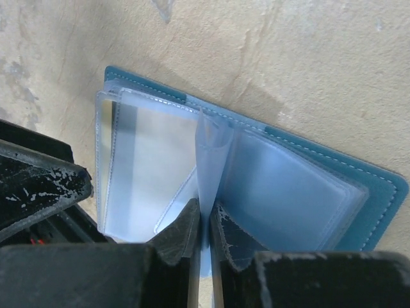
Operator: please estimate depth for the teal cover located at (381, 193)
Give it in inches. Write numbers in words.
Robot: Four inches
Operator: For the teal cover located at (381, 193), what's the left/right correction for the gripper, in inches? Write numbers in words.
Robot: Right: three inches
